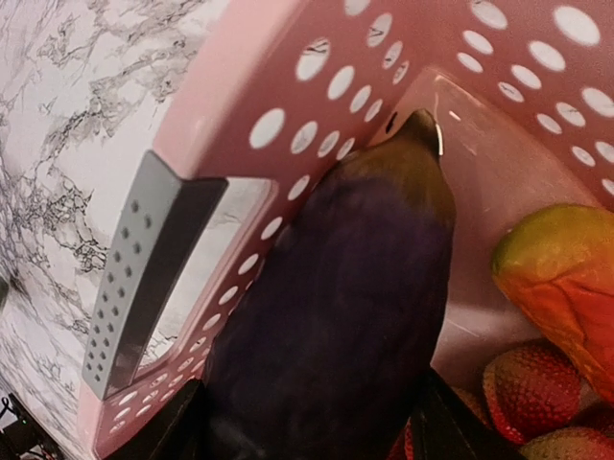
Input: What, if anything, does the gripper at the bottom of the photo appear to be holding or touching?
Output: a dark purple aubergine
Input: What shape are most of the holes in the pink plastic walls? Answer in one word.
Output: oval
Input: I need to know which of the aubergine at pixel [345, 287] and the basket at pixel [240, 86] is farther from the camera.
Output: the aubergine
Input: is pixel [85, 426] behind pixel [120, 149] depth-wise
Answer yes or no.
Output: no
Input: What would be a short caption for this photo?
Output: Gripper reaching into a basket of produce
